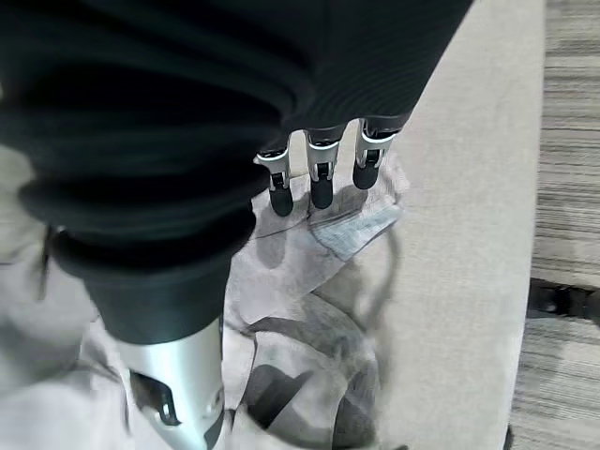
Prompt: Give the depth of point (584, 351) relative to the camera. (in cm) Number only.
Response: 56.1

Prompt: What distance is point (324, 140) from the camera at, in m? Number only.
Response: 0.148

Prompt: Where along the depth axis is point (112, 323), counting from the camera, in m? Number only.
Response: 0.063

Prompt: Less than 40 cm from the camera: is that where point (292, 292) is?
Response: yep

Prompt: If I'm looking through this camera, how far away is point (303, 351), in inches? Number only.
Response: 8.2

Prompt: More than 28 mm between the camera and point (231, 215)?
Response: yep

